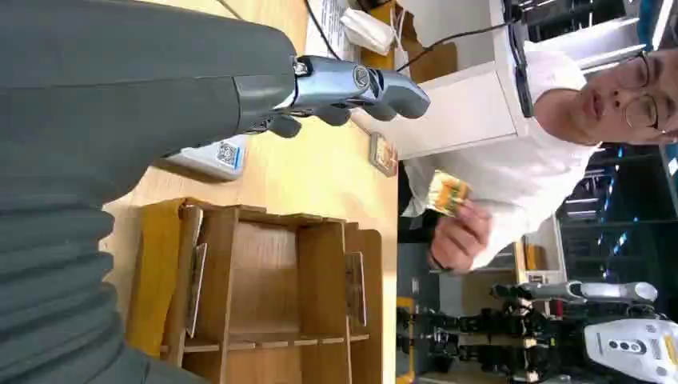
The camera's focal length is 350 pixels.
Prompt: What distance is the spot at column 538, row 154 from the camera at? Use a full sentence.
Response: The z-distance from the camera to the spot at column 538, row 154 is 0.712 meters.

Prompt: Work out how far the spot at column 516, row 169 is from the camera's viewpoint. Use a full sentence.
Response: Looking through the camera, the spot at column 516, row 169 is about 0.730 meters away.

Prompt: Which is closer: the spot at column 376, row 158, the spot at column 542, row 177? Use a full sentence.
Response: Of the two, the spot at column 376, row 158 and the spot at column 542, row 177, the one nearest the camera is the spot at column 376, row 158.

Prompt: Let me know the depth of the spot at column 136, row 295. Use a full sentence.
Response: From the look of it, the spot at column 136, row 295 is 0.257 meters from the camera.

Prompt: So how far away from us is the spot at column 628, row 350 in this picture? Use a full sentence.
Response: From the look of it, the spot at column 628, row 350 is 1.325 meters from the camera.

